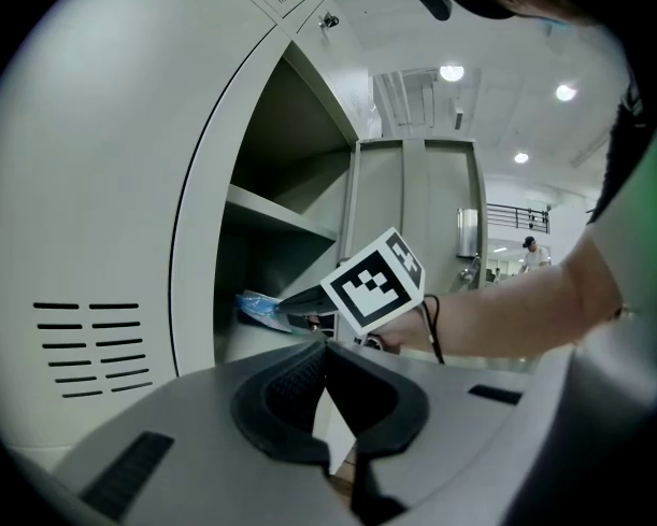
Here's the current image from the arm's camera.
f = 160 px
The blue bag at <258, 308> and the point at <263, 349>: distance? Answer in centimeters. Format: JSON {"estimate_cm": 6.3}
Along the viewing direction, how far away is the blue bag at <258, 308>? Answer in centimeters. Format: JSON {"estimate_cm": 23.2}
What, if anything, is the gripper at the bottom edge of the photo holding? Nothing appears to be held.
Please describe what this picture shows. A wrist-level fisheye view shows an open light-coloured metal cabinet with shelves, a person's arm reaching toward it with a device bearing black-and-white markers, and a bright indoor space behind.
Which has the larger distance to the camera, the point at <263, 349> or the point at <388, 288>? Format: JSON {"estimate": "point at <263, 349>"}
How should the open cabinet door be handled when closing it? Swing it gently on its hinges once hands are clear.
